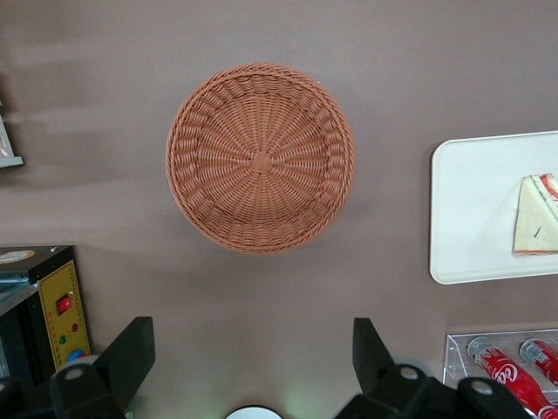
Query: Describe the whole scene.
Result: Several items are spread out on a plain grey-brown surface, with a woven basket near the middle and a white tray holding a sandwich wedge on the right. Red bottles lie in a clear container at the lower right, and a black and yellow machine with a red switch is at the left. Dark gripper fingers reach in from the bottom edge.
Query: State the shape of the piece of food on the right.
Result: It is a triangular wedge.
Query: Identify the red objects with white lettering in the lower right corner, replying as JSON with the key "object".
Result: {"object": "soda bottles"}
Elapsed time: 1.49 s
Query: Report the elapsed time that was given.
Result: The elapsed time is 1.49 s.
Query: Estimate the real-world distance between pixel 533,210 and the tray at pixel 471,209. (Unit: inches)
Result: 3.7 inches or so.
